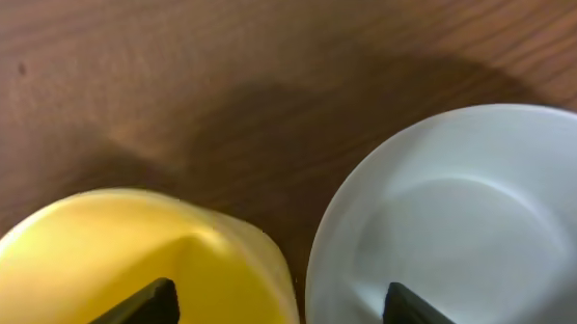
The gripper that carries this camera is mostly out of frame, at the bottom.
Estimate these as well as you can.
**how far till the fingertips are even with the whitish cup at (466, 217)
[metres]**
0.052

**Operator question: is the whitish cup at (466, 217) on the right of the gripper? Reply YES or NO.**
YES

